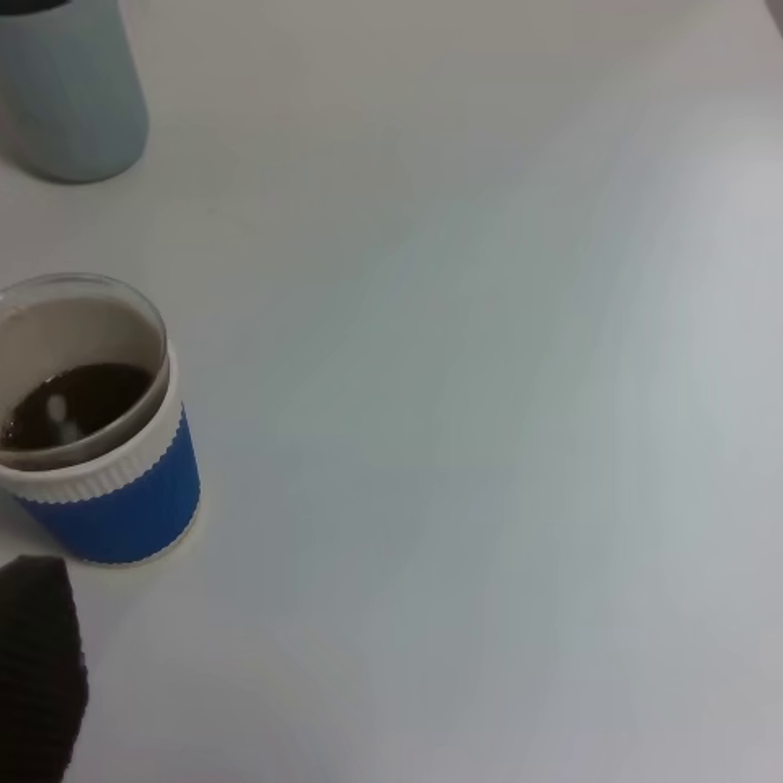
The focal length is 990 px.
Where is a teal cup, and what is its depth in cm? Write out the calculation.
Location: (56, 61)
Edges: (1, 98), (133, 61)
Apparent span = √((133 - 1)² + (98 - 61)²) = 137 px
Actual span ≈ 6.2 cm
Depth = focal length × actual span / apparent span = 990 × 6.2 / 137 = 44.8 cm
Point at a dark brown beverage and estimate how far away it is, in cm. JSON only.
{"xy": [74, 403], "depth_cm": 33.7}
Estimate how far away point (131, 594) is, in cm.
36.6
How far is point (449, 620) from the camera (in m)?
0.368
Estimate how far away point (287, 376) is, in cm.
43.6
